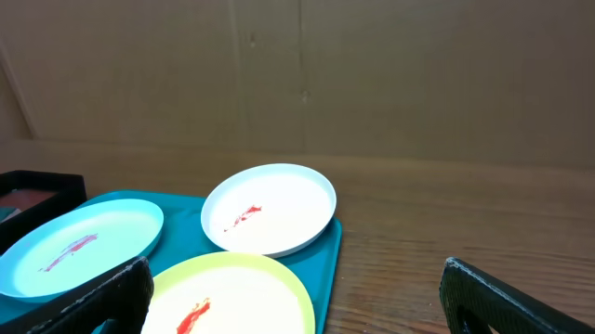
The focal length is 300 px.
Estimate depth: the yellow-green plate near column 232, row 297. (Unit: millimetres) 308 mm
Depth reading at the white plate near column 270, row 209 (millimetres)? 435 mm
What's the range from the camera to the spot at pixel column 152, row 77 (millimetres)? 695 mm
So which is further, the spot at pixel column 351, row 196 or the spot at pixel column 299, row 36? the spot at pixel column 299, row 36
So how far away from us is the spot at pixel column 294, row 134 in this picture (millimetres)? 653 mm
